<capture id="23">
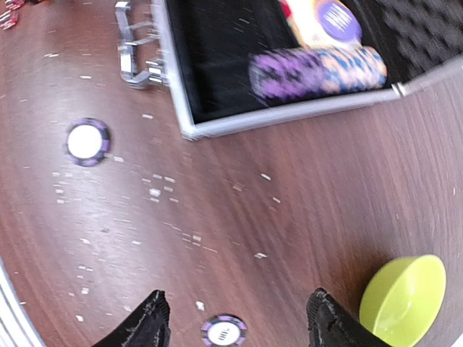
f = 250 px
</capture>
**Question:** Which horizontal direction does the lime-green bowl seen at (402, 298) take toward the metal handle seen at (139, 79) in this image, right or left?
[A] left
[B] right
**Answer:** A

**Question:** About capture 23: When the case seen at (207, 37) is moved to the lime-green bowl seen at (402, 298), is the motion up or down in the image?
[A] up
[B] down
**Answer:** B

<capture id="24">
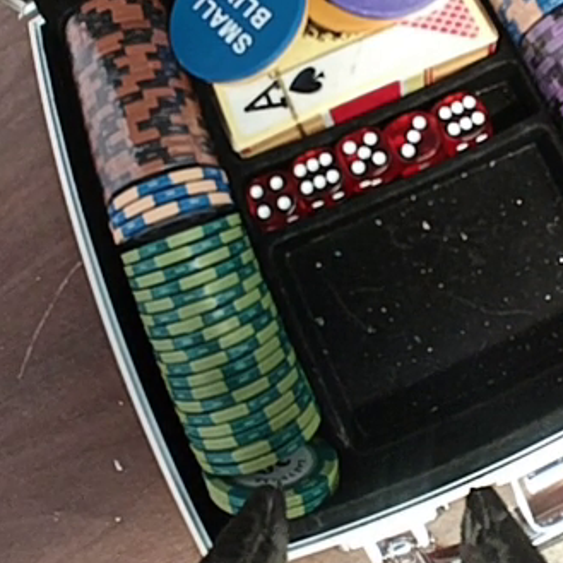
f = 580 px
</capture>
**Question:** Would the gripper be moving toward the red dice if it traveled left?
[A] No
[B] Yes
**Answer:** A

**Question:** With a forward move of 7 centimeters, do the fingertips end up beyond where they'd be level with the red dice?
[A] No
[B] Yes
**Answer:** A

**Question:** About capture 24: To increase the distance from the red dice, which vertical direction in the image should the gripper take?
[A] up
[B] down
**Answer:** B

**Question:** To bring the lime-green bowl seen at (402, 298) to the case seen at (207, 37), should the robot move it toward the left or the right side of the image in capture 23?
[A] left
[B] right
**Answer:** A

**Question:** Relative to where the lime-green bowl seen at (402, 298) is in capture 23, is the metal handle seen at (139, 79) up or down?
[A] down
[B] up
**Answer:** B

